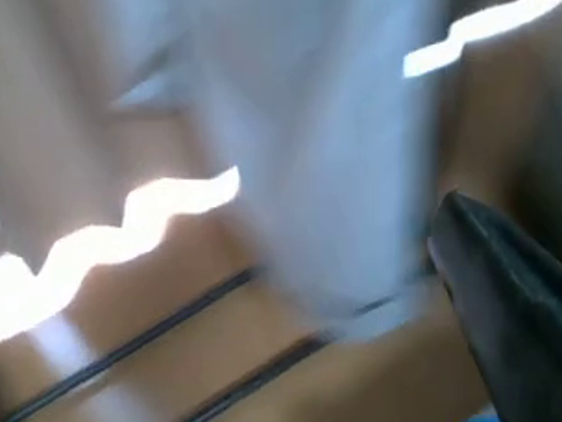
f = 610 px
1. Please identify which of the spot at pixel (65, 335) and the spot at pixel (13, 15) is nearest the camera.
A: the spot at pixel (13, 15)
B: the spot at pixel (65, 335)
A
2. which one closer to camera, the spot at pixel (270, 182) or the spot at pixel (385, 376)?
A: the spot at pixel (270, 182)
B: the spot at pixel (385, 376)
A
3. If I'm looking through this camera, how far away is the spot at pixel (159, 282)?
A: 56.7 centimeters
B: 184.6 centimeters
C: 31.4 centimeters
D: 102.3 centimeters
D
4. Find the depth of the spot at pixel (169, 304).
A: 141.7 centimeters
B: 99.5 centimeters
B
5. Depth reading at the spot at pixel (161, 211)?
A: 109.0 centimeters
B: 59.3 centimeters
A
